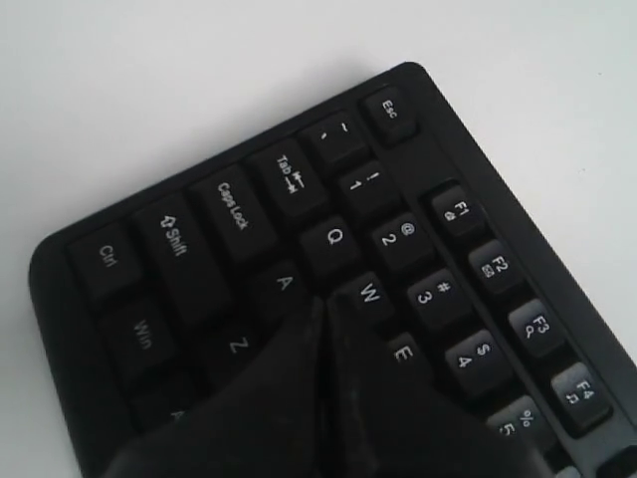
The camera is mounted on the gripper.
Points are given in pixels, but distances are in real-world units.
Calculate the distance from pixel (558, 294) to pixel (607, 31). 118 millimetres
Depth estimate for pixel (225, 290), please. 137 millimetres
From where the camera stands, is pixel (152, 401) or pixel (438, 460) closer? pixel (438, 460)
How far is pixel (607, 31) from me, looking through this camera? 193 millimetres
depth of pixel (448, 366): 131 millimetres
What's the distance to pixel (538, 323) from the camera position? 134 millimetres
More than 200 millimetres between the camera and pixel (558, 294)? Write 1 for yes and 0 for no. 0
